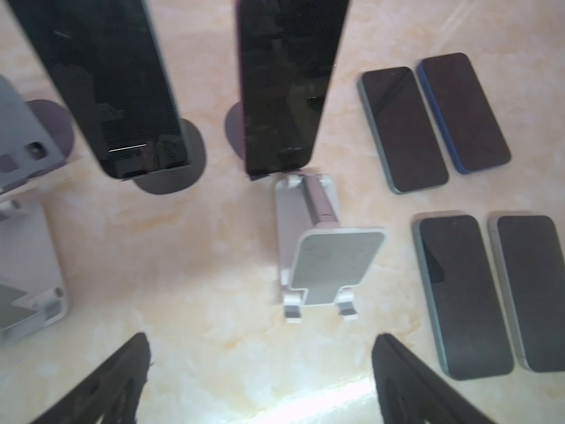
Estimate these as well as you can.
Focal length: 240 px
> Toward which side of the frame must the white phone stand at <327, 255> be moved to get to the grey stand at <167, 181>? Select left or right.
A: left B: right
A
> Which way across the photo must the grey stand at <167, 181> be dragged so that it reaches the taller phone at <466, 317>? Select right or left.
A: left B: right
B
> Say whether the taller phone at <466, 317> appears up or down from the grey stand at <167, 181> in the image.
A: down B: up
A
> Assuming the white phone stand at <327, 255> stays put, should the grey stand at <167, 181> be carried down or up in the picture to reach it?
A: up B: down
B
